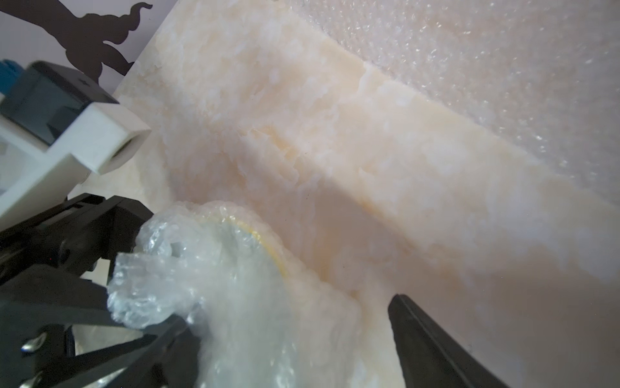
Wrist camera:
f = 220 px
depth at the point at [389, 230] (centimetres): 14.0
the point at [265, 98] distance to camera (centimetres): 22.1
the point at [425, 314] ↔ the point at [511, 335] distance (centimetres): 6.7
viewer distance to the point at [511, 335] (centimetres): 10.5
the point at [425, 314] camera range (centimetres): 7.9
